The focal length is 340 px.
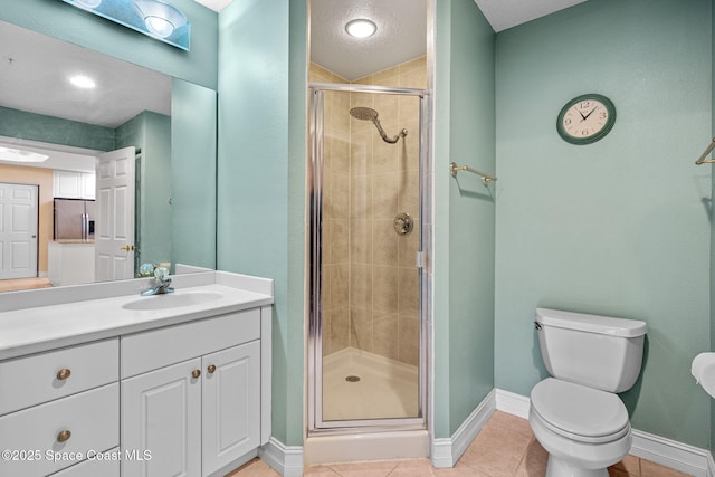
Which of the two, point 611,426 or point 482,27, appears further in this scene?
point 482,27

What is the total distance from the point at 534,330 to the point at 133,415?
7.08 ft

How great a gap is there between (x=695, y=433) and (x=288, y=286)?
2149 mm

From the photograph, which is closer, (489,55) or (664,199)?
(664,199)

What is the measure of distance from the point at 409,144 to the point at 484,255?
850 mm

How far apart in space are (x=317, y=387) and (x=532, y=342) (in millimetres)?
1387

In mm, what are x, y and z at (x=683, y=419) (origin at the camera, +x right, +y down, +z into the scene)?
(1652, 918, 1728)

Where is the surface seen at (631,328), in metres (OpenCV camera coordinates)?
(1.35, 0.44, 1.67)

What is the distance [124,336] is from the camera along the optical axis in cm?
122

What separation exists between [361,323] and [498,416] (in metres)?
1.08

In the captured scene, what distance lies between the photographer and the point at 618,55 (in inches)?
74.1

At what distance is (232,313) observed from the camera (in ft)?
5.15

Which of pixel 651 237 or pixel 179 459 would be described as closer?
pixel 179 459

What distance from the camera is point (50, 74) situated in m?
1.53

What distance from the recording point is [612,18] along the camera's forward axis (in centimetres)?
190

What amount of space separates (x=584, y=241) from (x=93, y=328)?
2.40 meters

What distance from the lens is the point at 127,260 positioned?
177 centimetres

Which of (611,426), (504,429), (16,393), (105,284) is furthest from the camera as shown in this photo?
(504,429)

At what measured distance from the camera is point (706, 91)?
65.8 inches

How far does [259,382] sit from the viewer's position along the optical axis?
168 cm

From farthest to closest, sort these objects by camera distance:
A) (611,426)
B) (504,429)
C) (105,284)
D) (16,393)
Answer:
(504,429) > (105,284) > (611,426) > (16,393)

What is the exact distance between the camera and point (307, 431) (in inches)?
69.4

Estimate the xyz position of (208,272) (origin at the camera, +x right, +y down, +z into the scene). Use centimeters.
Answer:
(-88, 20, 202)
